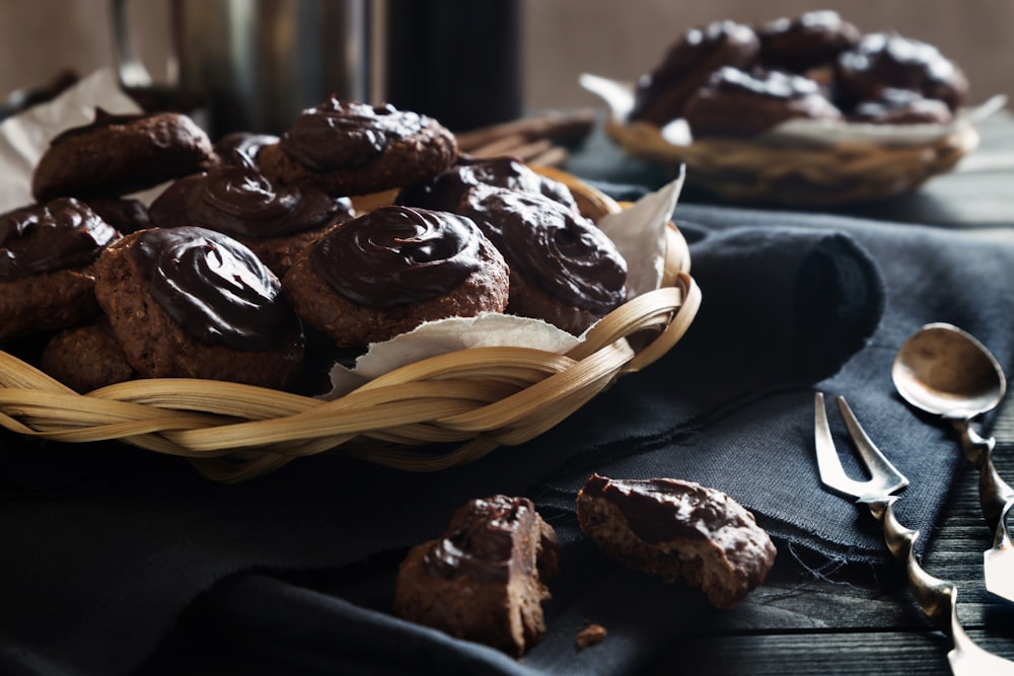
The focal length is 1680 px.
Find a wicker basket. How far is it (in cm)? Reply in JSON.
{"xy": [790, 158], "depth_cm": 72.4}
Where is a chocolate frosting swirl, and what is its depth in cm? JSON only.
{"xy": [244, 203], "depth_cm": 49.0}
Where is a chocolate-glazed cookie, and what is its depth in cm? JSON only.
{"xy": [395, 275], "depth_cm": 44.7}
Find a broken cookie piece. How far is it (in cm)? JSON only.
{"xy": [678, 533], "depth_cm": 41.8}
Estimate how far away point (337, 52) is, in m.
0.770
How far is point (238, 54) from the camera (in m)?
0.752
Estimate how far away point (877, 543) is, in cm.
44.0
